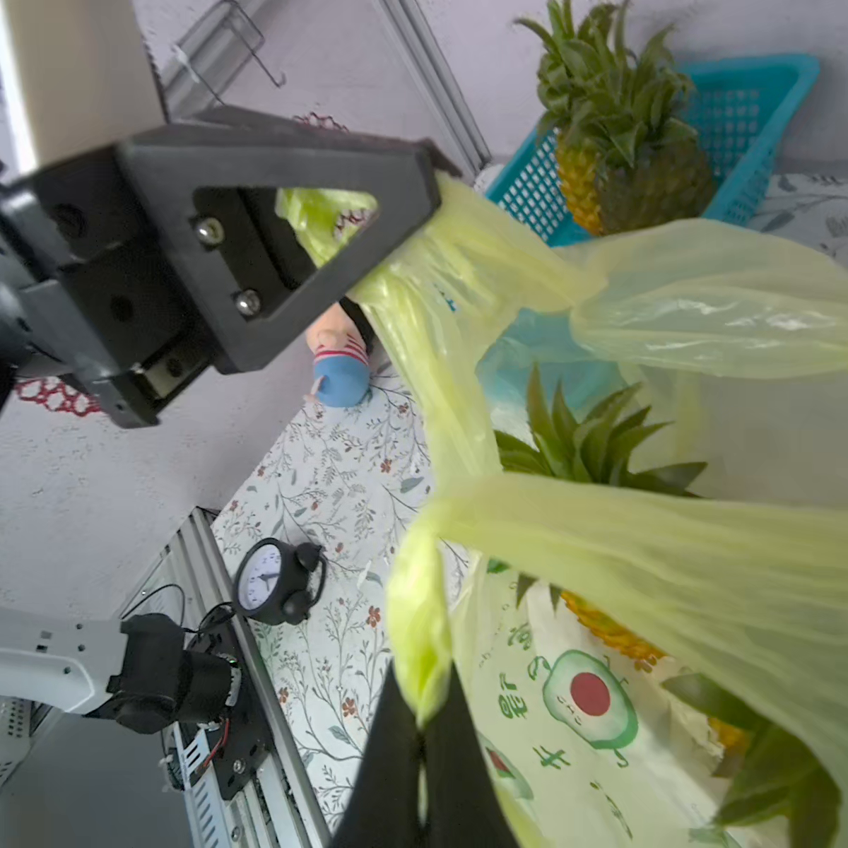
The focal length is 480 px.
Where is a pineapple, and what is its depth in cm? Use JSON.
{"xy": [633, 166], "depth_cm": 37.8}
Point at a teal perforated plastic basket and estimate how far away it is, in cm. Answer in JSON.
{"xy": [750, 92], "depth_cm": 41.9}
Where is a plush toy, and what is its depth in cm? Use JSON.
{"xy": [326, 393], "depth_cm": 63.2}
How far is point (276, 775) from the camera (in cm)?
46.2
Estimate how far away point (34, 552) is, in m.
0.68
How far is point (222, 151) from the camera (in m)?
0.12
